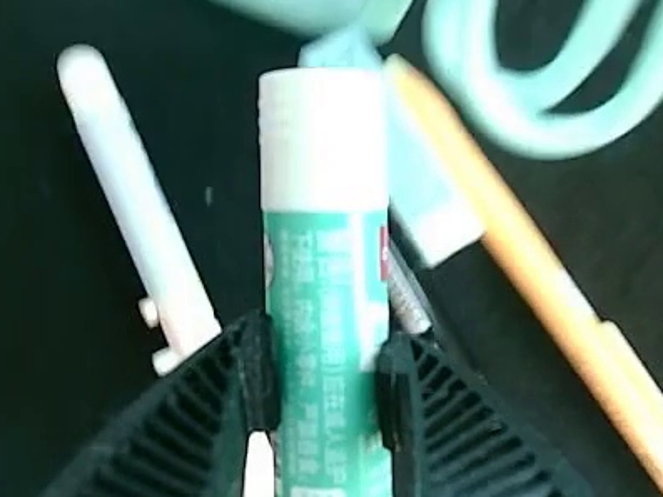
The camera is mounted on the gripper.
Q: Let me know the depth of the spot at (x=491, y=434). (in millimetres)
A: about 104 millimetres
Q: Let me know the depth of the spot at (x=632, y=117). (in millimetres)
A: about 222 millimetres
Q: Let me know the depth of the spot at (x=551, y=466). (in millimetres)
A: about 96 millimetres
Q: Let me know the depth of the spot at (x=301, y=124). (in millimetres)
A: about 129 millimetres
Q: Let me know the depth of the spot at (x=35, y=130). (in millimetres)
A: about 207 millimetres
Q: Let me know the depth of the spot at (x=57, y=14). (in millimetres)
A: about 211 millimetres
